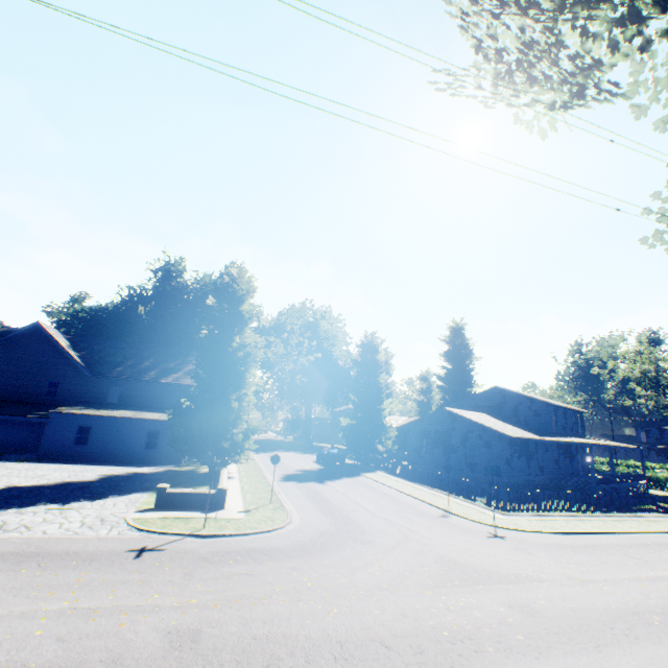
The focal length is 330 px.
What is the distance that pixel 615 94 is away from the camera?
573 centimetres

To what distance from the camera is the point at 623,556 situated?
1305 cm

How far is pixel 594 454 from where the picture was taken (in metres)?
78.3

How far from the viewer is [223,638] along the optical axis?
249 inches

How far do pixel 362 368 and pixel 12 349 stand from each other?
3487 centimetres

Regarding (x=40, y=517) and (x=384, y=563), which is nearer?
(x=384, y=563)

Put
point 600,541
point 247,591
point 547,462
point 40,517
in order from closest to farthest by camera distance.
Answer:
point 247,591 < point 40,517 < point 600,541 < point 547,462

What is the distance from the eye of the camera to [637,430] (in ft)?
233

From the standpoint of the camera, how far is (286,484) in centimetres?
2247

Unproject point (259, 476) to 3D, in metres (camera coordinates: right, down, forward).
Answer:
(-5.41, 10.34, 24.23)

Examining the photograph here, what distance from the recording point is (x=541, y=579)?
10.2 m

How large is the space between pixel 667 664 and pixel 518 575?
3948 mm

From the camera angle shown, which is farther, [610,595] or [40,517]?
[40,517]

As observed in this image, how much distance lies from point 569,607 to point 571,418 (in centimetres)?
3715

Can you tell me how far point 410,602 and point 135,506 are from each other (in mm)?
12277

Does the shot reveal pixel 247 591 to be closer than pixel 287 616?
No

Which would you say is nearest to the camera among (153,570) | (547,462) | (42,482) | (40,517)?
(153,570)

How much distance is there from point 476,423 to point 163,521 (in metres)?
26.0

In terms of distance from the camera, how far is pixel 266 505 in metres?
16.0

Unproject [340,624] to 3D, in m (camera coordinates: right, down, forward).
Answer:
(0.14, 6.14, 7.05)

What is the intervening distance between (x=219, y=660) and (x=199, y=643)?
62cm

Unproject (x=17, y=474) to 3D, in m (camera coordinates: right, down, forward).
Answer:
(-17.99, 7.97, 18.97)

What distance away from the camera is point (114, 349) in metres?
36.1
